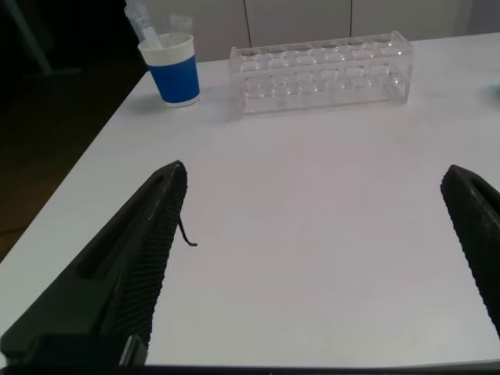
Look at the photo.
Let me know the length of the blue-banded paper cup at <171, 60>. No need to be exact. 4 inches
